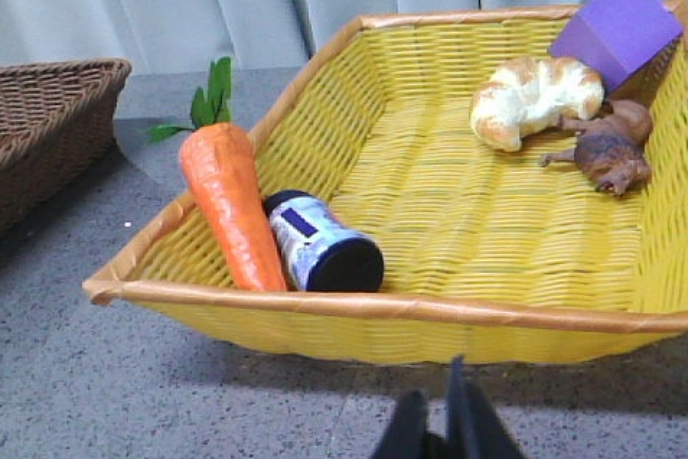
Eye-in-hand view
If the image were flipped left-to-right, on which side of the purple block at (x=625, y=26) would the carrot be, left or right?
right
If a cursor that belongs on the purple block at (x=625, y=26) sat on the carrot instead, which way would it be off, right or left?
left
